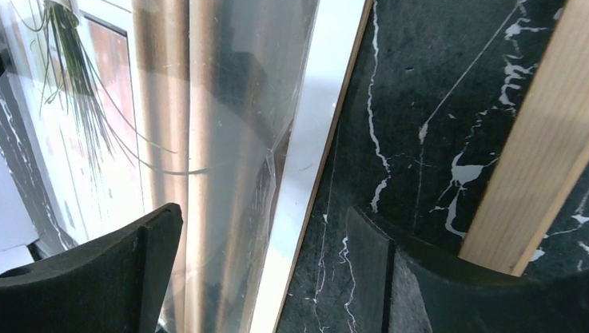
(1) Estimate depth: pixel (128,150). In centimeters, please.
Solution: About 23.9 cm
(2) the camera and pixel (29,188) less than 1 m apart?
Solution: Yes
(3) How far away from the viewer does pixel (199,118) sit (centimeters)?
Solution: About 18.1 cm
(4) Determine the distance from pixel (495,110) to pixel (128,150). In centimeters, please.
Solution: About 22.2 cm
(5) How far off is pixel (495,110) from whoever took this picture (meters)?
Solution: About 0.107 m
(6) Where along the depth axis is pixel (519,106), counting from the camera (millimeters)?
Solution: About 103 mm
